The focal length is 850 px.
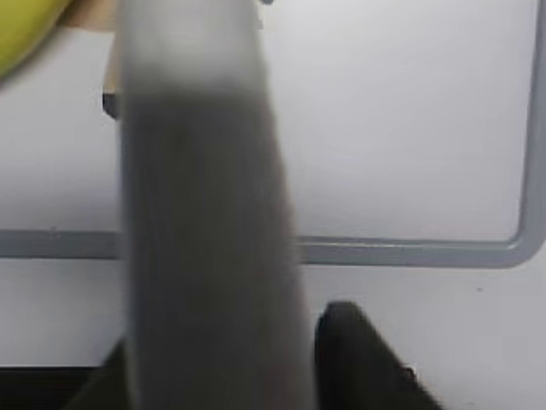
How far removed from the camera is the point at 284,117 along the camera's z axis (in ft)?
0.739

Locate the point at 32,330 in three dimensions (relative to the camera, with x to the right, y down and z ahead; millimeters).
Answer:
(-69, 36, 244)

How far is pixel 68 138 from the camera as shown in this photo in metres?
0.226

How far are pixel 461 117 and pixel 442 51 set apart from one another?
0.018 m

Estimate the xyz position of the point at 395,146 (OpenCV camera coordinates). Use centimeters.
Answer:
(3.3, -1.5, 22.7)

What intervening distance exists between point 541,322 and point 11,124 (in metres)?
0.155

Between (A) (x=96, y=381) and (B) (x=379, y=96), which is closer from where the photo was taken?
(A) (x=96, y=381)

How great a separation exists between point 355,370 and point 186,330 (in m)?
0.023

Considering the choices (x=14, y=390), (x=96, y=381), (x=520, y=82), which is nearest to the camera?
(x=96, y=381)

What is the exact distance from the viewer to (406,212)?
231mm

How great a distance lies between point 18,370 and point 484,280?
0.135 metres

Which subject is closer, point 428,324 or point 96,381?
point 96,381

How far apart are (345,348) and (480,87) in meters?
0.138

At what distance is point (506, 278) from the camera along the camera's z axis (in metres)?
0.239

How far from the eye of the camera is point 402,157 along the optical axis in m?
0.227

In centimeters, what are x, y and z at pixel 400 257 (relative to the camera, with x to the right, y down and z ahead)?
(3.5, 1.4, 23.4)

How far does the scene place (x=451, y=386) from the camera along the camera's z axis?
24.6 cm

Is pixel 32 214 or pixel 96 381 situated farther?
pixel 32 214

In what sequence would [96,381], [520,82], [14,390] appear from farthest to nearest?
[14,390]
[520,82]
[96,381]

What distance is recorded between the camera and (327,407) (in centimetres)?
10.1

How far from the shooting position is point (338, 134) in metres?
0.226

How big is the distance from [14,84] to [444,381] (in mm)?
145

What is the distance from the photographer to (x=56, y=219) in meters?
0.231
